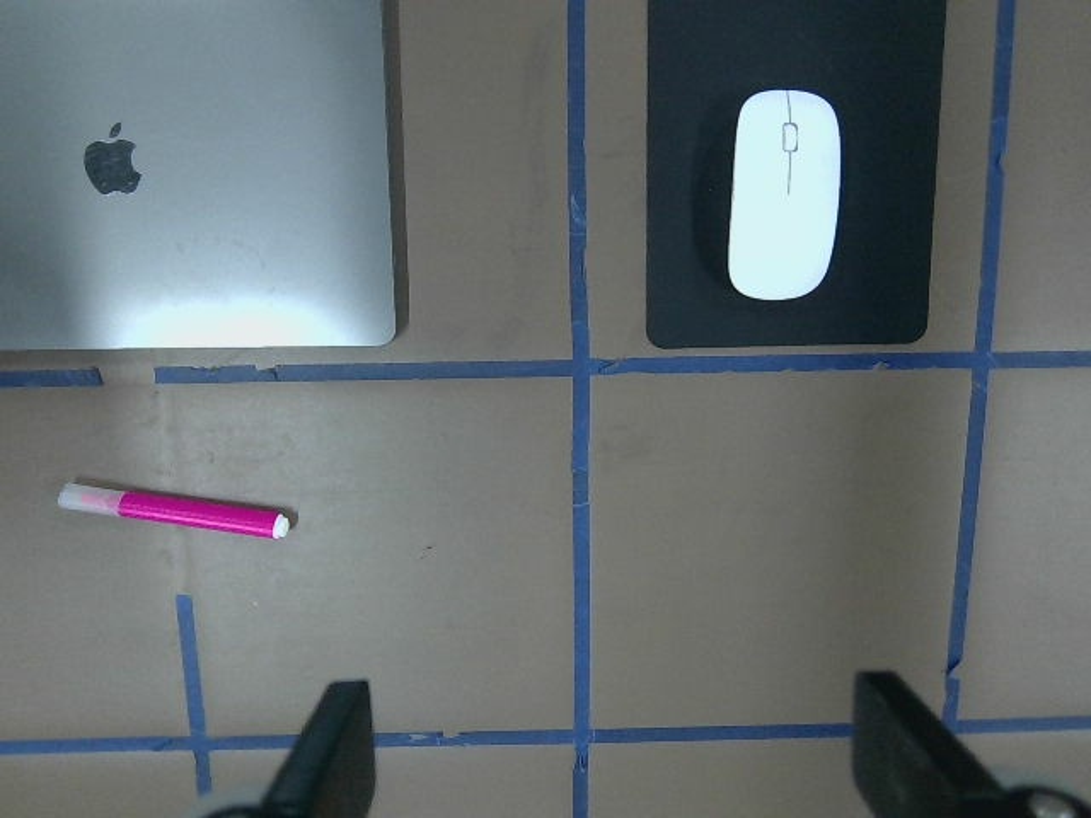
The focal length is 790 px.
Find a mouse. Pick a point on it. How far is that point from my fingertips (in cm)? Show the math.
Where the fingertips would meet: at (609, 699), depth ≈ 16.0 cm
Mouse: at (786, 183), depth ≈ 42.5 cm
Ahead = object depth - fingertip depth = 42.5 - 16.0 = 26.5 cm
Right of the fingertips ≈ 11.4 cm
Down from the fingertips ≈ -17.9 cm
Distance = √(ahead² + right² + down²) = √(26.5² + 11.4² + (-17.9)²) = 34.0 cm
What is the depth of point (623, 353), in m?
0.47
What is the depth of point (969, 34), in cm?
43.5
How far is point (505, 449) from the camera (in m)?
0.47
